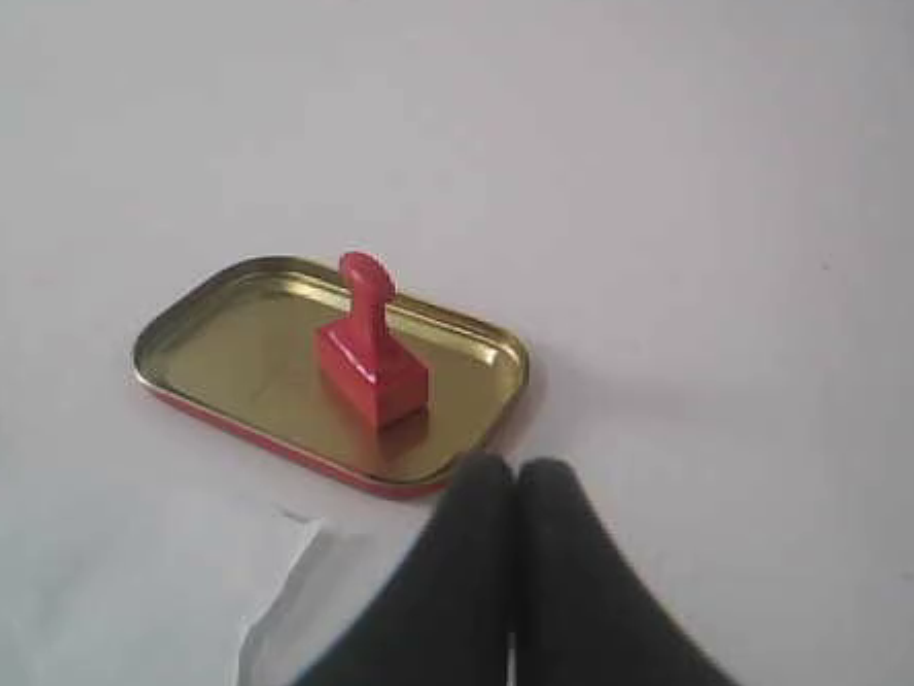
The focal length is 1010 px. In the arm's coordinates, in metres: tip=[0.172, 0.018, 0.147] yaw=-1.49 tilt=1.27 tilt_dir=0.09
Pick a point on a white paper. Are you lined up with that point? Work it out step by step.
White paper: pixel (48, 612)
Where the gripper would land if lowered vertically: below the picture
Offset right in the picture ≈ -0.134 m
Offset up in the picture ≈ 0.092 m
Picture right, in the arm's axes = (cos(yaw), sin(yaw)) = (cos(-1.49), sin(-1.49)) = (0.081, -0.997)
Picture up, in the arm's axes = (-sin(yaw), cos(yaw)) = (0.997, 0.081)
Move = offset right × picture right + offset up × picture up = -0.134 × (0.081, -0.997) + 0.092 × (0.997, 0.081) = (0.081, 0.141) m
Target = tip + move = (0.172, 0.018) + (0.081, 0.141) = (0.253, 0.159) m
Distance to move = √(0.081² + 0.141²) = 0.163 m
Lined up (within 0.02 m)? 0.163 ≥ 0.02, so no
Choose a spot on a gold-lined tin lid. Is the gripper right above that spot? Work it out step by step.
Gold-lined tin lid: pixel (229, 349)
Where the gripper would land if lowered vertically: below the picture
Offset right in the picture ≈ -0.107 m
Offset up in the picture ≈ 0.199 m
Picture right, in the arm's axes = (cos(yaw), sin(yaw)) = (cos(-1.49), sin(-1.49)) = (0.081, -0.997)
Picture up, in the arm's axes = (-sin(yaw), cos(yaw)) = (0.997, 0.081)
Move = offset right × picture right + offset up × picture up = -0.107 × (0.081, -0.997) + 0.199 × (0.997, 0.081) = (0.190, 0.123) m
Target = tip + move = (0.172, 0.018) + (0.190, 0.123) = (0.362, 0.141) m
Distance to move = √(0.190² + 0.123²) = 0.226 m
Lined up (within 0.02 m)? 0.226 ≥ 0.02, so no
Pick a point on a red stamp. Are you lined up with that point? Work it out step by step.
Red stamp: pixel (365, 353)
Where the gripper would land if lowered vertically: below the picture
Offset right in the picture ≈ -0.052 m
Offset up in the picture ≈ 0.175 m
Picture right, in the arm's axes = (cos(yaw), sin(yaw)) = (cos(-1.49), sin(-1.49)) = (0.081, -0.997)
Picture up, in the arm's axes = (-sin(yaw), cos(yaw)) = (0.997, 0.081)
Move = offset right × picture right + offset up × picture up = -0.052 × (0.081, -0.997) + 0.175 × (0.997, 0.081) = (0.170, 0.066) m
Target = tip + move = (0.172, 0.018) + (0.170, 0.066) = (0.342, 0.084) m
Distance to move = √(0.170² + 0.066²) = 0.182 m
Lined up (within 0.02 m)? 0.182 ≥ 0.02, so no
